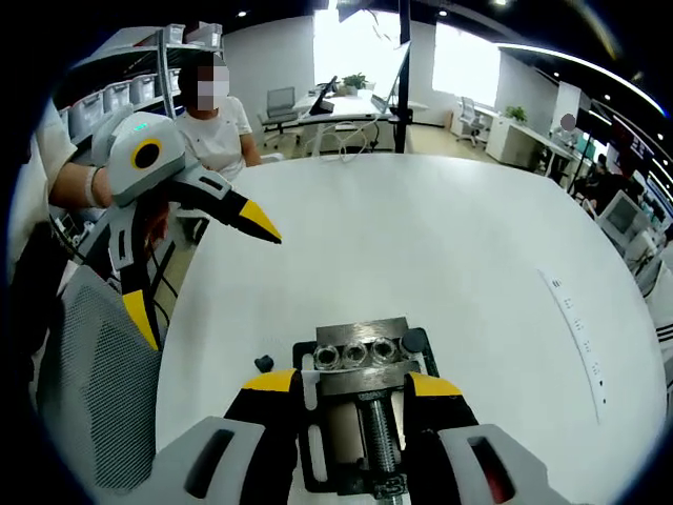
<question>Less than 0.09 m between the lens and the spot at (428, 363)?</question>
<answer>no</answer>
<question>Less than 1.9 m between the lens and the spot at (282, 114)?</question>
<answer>no</answer>
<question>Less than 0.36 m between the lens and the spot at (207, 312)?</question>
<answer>yes</answer>
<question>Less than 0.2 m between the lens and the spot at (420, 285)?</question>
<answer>no</answer>
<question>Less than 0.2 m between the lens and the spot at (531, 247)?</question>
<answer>no</answer>
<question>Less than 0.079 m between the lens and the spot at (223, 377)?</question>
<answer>no</answer>
